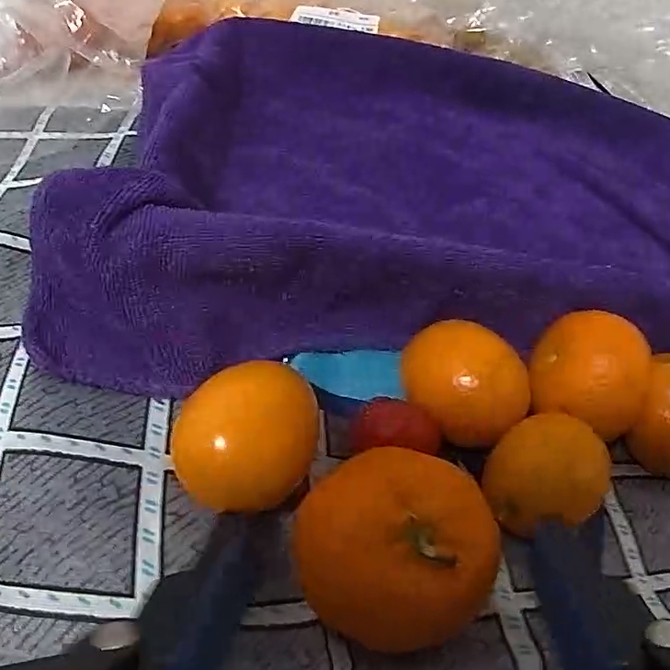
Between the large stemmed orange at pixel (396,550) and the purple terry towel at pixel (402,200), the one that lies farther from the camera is the purple terry towel.
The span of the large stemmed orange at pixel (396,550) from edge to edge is 40 millimetres.
